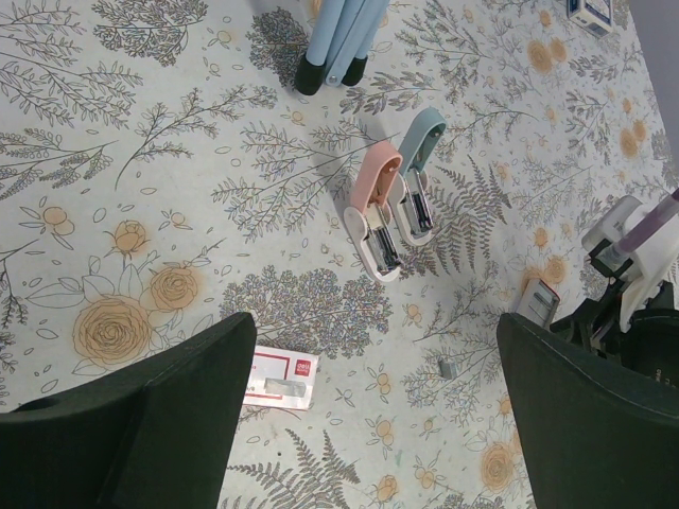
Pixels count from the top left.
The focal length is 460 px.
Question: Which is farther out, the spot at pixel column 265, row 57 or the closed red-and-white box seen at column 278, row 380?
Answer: the spot at pixel column 265, row 57

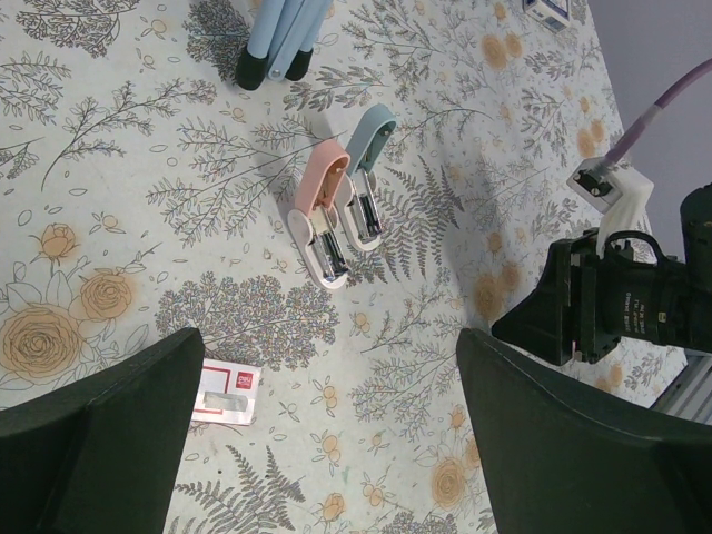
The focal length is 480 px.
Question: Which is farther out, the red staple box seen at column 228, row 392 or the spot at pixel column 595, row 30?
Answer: the spot at pixel column 595, row 30

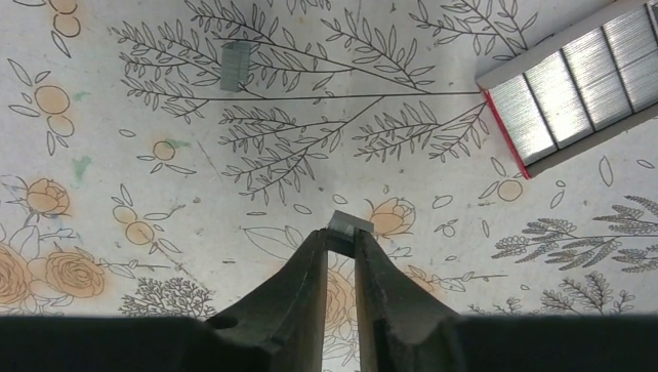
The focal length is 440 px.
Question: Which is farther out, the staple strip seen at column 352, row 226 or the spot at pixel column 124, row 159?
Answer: the spot at pixel column 124, row 159

